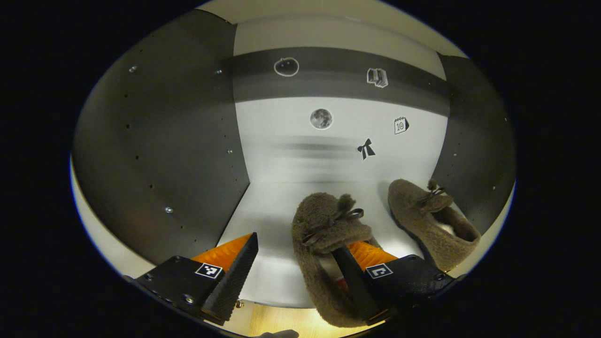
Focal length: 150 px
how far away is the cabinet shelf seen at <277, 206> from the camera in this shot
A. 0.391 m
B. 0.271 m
B.
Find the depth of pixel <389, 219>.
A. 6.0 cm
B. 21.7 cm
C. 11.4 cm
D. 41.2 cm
B.
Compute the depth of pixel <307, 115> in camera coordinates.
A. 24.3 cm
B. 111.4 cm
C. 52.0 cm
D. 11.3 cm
A.
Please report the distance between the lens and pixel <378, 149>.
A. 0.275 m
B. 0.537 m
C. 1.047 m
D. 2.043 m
A.
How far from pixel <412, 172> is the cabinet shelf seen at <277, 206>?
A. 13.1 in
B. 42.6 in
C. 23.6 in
A.
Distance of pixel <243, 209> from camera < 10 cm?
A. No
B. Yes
A.
